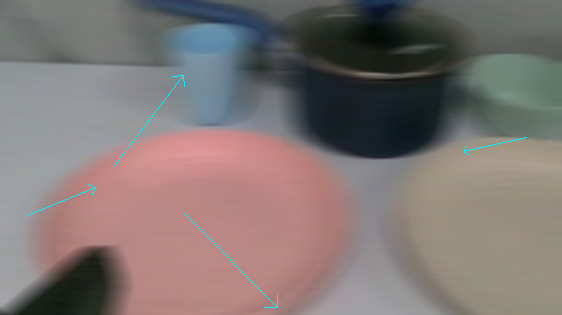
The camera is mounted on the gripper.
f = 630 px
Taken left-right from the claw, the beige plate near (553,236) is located 18.5 cm right.
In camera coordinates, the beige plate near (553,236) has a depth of 48.4 cm.
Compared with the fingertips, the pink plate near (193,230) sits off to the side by 9.2 cm left.
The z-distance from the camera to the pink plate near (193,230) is 49.2 cm.
